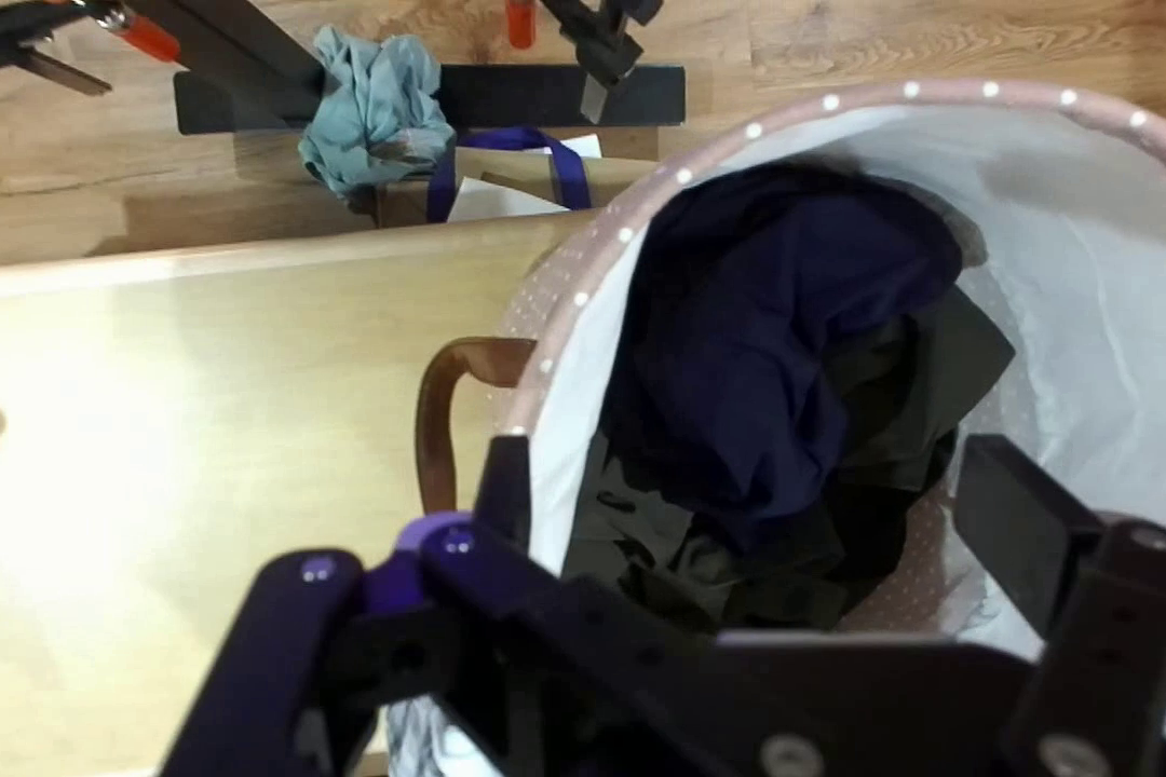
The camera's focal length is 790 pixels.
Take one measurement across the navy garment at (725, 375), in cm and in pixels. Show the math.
True span: about 21.3 cm
Opposite edges: (656, 487), (849, 177)
Span in the image = sqrt((849 - 656)^2 + (487 - 177)^2) = 365 px
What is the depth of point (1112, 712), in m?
0.07
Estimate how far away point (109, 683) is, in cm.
74.9
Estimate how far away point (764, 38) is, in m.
1.07
